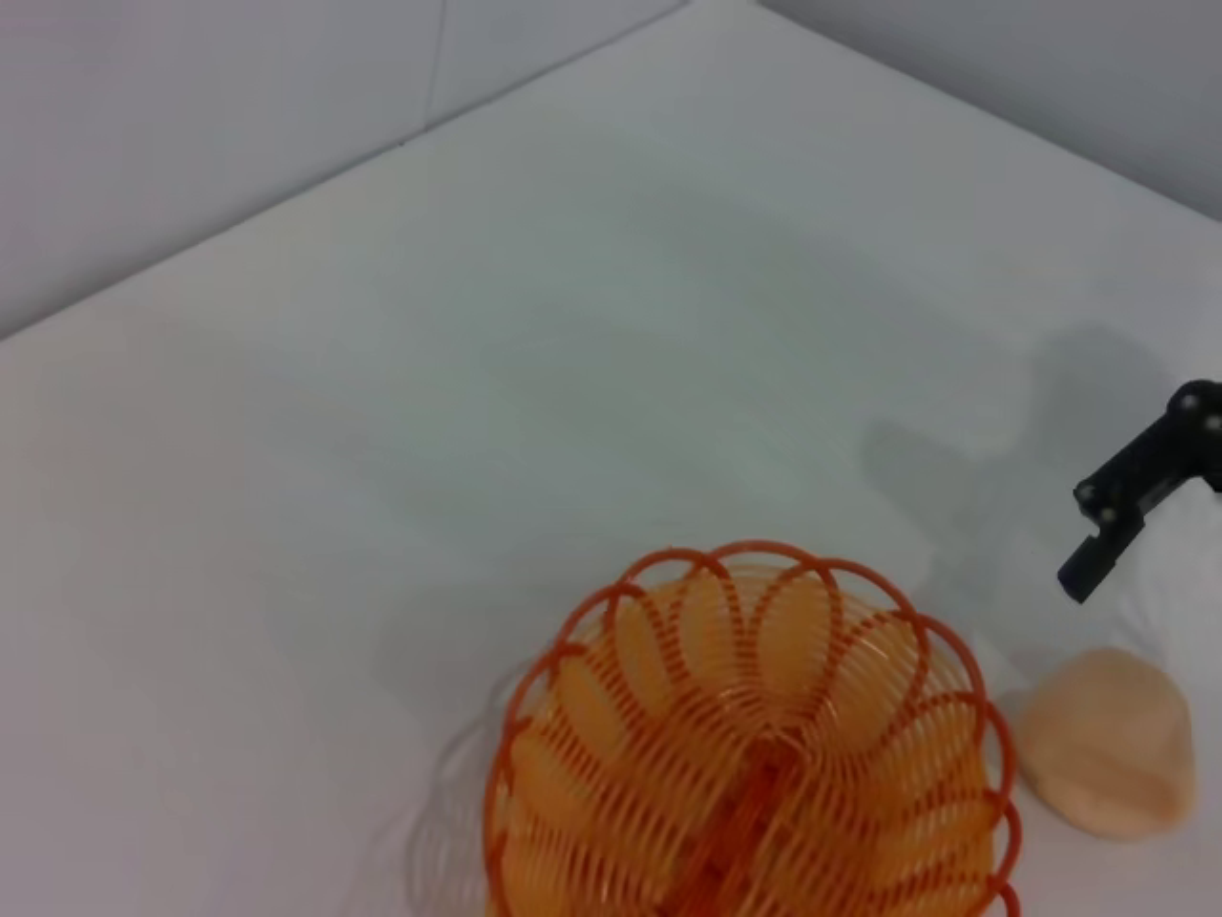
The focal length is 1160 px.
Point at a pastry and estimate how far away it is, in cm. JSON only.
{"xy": [1106, 742], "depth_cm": 37.5}
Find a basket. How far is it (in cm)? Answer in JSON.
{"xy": [753, 746], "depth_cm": 35.8}
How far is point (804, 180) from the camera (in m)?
0.656
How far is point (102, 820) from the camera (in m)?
0.305
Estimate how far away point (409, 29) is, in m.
0.531
